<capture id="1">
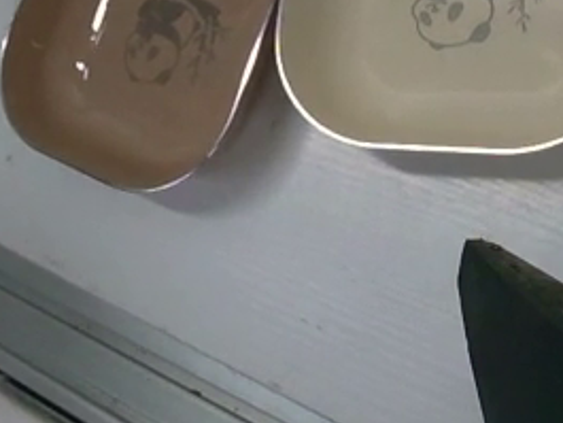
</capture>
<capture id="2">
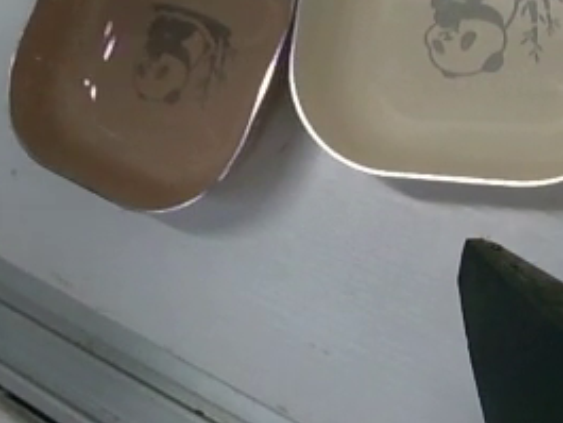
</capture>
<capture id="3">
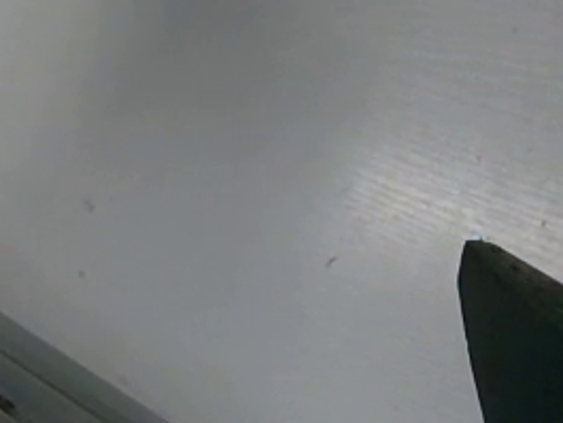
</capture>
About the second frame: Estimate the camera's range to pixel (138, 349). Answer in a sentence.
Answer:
The depth is 406 millimeters.
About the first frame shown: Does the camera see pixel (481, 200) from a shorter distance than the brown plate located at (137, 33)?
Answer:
Yes.
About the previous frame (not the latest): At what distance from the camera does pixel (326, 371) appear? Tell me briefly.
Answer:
361 millimeters.
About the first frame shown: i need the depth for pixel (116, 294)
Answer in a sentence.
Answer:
Pixel (116, 294) sits about 410 millimeters away.
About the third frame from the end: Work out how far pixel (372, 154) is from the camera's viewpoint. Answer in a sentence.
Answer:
It's 355 millimeters away.
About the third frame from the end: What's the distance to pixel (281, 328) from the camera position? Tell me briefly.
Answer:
Around 368 millimeters.
